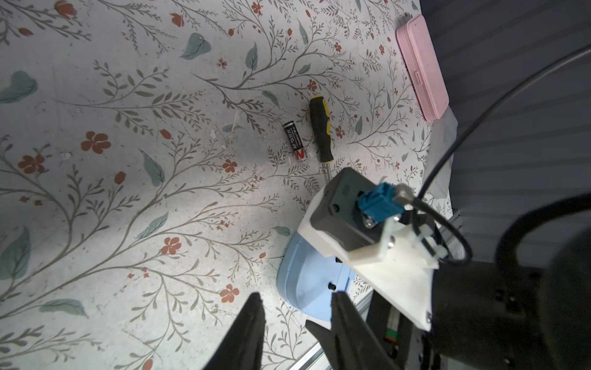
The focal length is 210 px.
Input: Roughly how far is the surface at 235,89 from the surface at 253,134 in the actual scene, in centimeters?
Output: 4.8 centimeters
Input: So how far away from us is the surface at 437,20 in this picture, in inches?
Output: 20.3 inches
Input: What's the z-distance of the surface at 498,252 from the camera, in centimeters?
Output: 11.1 centimeters
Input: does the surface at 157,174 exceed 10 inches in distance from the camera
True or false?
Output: false
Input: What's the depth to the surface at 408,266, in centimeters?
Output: 11.7 centimeters
